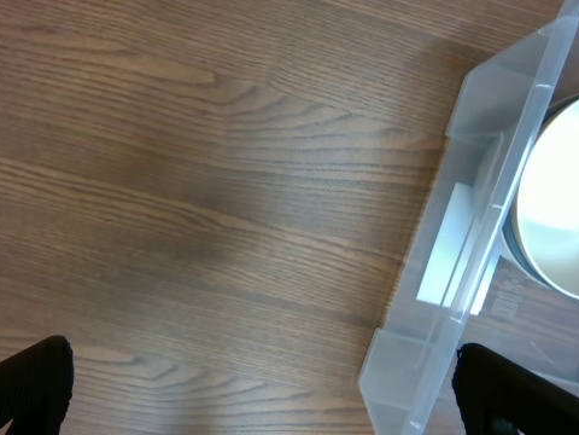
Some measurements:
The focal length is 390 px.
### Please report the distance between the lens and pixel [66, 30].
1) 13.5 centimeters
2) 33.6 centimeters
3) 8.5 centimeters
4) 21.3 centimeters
2

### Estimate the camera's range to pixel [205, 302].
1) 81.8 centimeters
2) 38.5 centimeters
2

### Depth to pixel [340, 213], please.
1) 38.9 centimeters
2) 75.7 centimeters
1

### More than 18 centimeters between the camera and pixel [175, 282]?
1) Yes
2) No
1

